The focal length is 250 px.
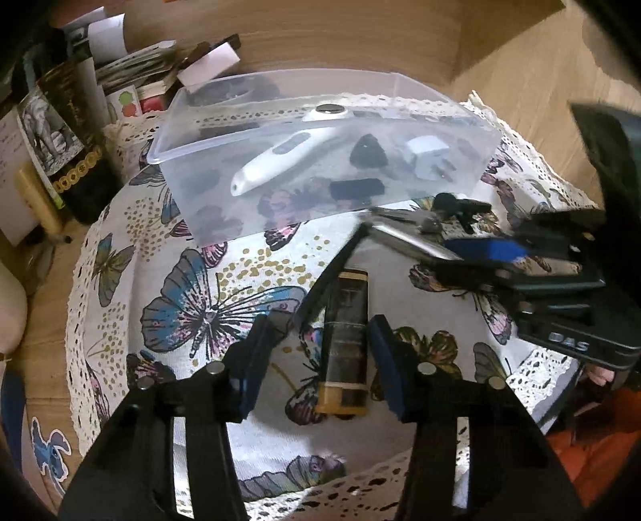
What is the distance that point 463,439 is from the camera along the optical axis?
0.087 meters

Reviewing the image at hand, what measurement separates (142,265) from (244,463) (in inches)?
5.30

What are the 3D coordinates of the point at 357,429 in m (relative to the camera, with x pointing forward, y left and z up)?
(0.094, -0.017, -0.080)

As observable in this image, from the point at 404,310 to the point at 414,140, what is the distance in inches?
4.15

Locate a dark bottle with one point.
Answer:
(76, 148)

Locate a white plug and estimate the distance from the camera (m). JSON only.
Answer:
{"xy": [427, 158], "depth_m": 0.154}

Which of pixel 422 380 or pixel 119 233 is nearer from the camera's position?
pixel 422 380

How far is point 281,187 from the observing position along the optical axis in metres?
0.134

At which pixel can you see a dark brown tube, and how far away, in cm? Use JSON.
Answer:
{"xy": [347, 349], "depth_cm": 10.8}

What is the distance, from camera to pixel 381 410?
0.328ft

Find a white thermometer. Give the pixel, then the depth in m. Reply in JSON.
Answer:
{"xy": [281, 154], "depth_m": 0.115}

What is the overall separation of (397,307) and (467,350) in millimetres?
52

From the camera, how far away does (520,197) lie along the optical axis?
224 mm

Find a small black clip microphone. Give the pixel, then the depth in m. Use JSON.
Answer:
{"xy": [461, 204], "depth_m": 0.169}

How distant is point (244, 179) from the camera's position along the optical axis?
4.70 inches

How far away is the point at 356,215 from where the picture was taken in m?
0.175

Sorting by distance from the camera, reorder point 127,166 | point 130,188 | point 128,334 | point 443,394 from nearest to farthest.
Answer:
1. point 443,394
2. point 128,334
3. point 130,188
4. point 127,166

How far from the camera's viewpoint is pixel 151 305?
11.9 centimetres

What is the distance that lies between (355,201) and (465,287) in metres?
0.093

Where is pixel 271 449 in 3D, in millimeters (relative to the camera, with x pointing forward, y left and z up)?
(85, 23, -86)

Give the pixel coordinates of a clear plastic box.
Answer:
(188, 168)

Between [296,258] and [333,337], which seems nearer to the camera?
[333,337]

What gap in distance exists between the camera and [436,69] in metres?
0.345
